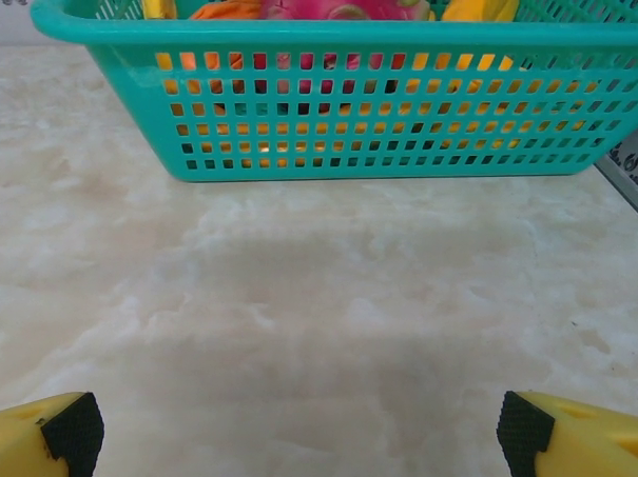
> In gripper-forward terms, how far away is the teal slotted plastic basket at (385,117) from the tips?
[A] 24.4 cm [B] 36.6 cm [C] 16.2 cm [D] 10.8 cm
C
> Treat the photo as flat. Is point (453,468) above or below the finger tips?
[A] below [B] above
A
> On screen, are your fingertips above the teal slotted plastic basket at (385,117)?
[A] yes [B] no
B
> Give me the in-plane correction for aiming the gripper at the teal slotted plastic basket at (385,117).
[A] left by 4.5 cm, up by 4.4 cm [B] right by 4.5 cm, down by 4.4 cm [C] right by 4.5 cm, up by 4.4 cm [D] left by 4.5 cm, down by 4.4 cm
C
